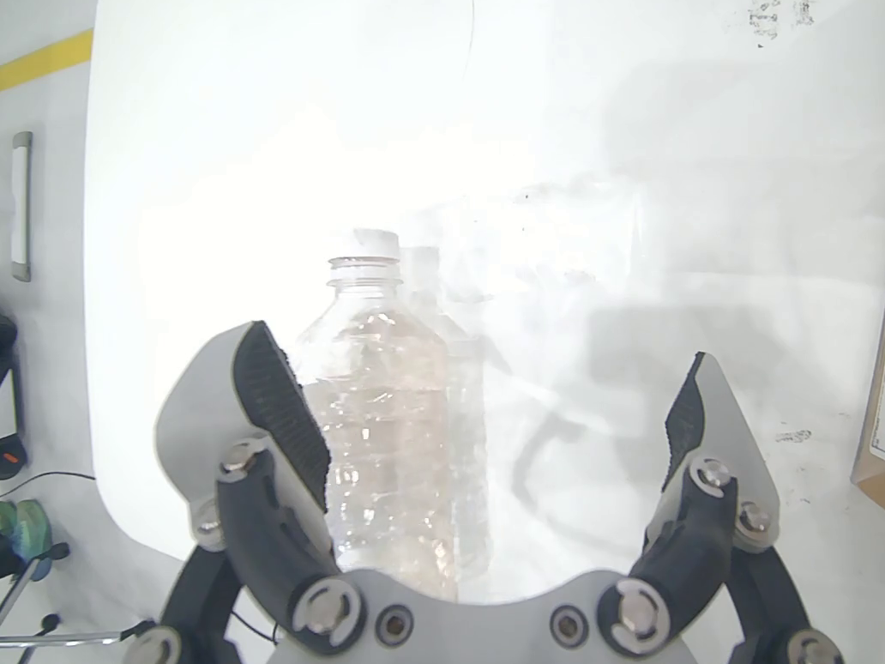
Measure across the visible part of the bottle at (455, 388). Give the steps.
Actual size ≈ 16.1 cm
Opposite edges: (430, 247), (488, 563)
Apparent size = sqrt((488 - 430)^2 + (563 - 247)^2) = 321 px
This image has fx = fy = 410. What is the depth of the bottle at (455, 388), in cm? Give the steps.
Distance from the camera = focal length * actual size / apparent size = 410 * 16.1 / 321 = 20.6 cm
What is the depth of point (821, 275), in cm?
15.4
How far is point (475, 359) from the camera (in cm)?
19.8
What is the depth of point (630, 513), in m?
0.184
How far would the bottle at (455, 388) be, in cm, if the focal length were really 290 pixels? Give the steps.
Distance from the camera = focal length * actual size / apparent size = 290 * 16.1 / 321 = 14.5 cm
